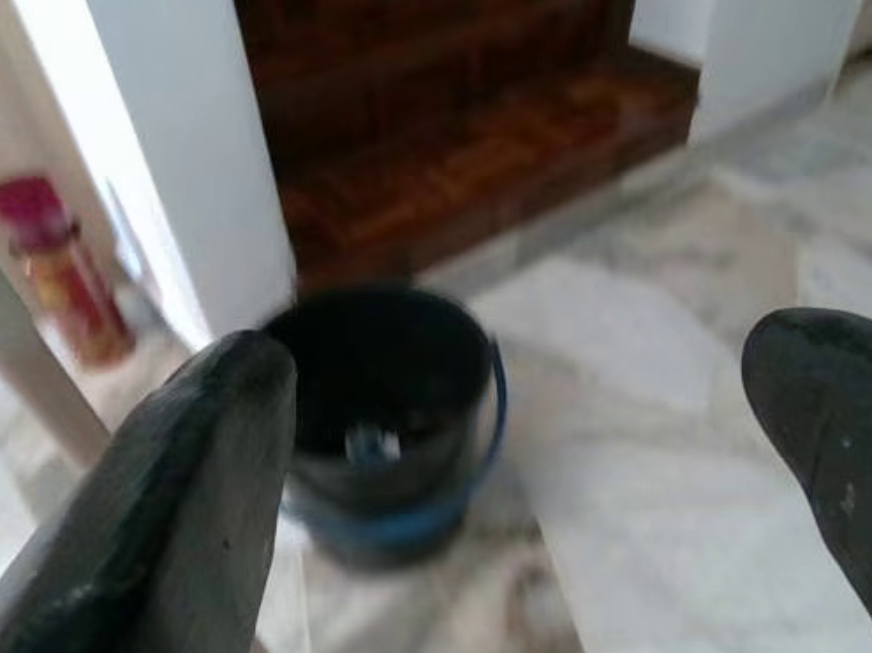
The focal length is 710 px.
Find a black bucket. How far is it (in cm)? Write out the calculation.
Location: (395, 365)
Edge pixels: (377, 286), (407, 563)
Span in pixels = sqrt((407 - 377)^2 + (563 - 286)^2) = 279 px
Real span ≈ 34.2 cm
Depth = focal length * real span / span in pixels = 710 * 34.2 / 279 = 87.0 cm
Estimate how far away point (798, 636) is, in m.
0.831
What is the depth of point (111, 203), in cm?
115.0
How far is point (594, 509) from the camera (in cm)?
95.8
